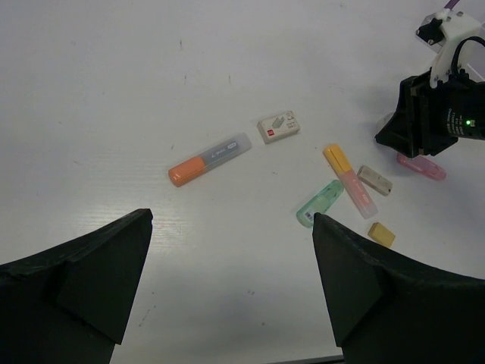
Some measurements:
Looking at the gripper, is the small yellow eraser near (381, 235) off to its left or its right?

Right.

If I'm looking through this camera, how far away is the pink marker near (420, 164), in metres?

0.46 m.

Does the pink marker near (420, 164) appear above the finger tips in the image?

Yes.

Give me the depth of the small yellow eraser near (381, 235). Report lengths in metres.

0.42 m.

